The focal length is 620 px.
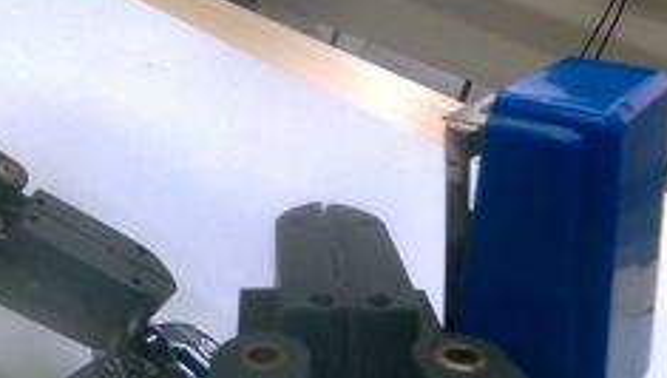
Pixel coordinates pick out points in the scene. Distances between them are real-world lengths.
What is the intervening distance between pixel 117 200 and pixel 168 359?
10.6 centimetres

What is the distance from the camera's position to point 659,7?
1.22 metres

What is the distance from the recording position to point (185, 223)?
238mm

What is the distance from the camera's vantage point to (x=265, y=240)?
0.784 ft

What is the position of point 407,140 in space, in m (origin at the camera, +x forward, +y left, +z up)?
(0.319, -0.036, 0.024)

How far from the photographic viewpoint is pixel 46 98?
0.965ft

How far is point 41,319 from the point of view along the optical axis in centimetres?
13.8

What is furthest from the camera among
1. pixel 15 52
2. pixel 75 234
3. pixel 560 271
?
pixel 15 52

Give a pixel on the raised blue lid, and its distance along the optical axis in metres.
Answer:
[557,231], 0.072 metres

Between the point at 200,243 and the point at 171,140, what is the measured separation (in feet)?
0.24

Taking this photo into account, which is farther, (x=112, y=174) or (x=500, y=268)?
(x=112, y=174)

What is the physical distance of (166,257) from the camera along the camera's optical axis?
8.69 inches

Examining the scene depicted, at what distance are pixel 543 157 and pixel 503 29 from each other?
1362mm

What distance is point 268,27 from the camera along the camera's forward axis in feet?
1.53

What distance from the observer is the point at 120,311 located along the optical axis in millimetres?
140

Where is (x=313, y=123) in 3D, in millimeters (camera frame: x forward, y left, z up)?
(318, 11, 33)

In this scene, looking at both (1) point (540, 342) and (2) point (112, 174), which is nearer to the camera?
(1) point (540, 342)

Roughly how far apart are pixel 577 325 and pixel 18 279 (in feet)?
0.38
